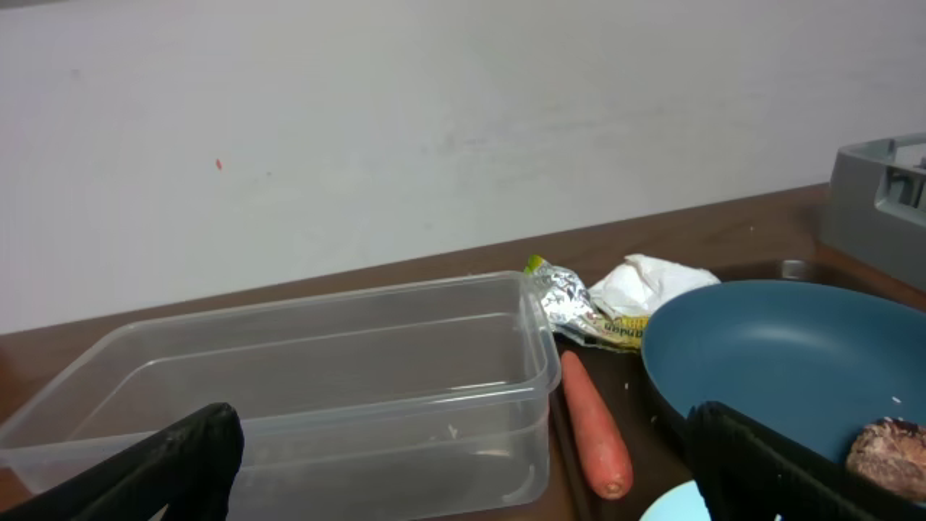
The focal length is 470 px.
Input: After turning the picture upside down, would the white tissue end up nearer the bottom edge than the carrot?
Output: yes
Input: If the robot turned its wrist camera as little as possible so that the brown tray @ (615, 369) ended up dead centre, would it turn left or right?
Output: right
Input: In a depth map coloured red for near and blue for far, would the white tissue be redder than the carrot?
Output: no
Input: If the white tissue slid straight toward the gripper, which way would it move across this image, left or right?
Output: left
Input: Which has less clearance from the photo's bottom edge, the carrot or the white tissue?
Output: the carrot
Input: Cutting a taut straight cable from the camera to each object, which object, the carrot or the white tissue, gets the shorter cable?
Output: the carrot
